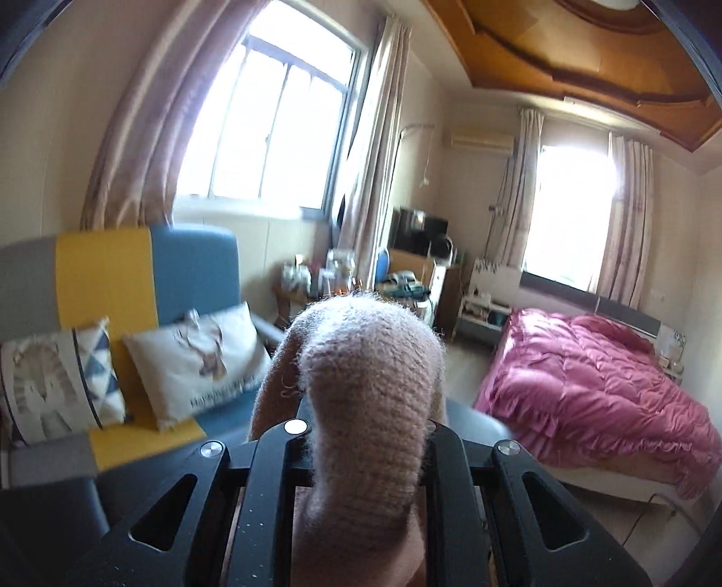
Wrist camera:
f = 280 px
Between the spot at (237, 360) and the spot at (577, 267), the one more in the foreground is the spot at (237, 360).
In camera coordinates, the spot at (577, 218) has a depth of 7.2 feet.
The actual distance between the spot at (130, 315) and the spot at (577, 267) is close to 11.5 feet.
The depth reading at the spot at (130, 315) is 2.3 feet.
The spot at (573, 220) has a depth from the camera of 7.3 feet.
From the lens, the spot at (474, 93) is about 7.6 feet away.
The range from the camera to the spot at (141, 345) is 2.2 feet.
